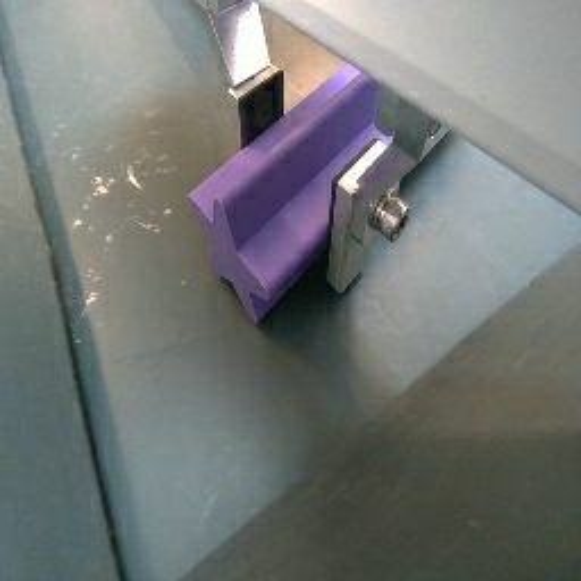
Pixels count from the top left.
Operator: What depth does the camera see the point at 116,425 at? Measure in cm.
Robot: approximately 12.3 centimeters
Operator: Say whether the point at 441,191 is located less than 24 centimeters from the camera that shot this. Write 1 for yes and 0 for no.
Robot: 1
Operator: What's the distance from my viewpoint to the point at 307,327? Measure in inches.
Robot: approximately 5.4 inches
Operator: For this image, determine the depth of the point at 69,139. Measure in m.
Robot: approximately 0.182 meters
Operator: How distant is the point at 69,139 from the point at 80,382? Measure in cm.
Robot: approximately 10.6 centimeters
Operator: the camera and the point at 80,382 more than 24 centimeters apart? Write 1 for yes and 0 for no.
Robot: 0
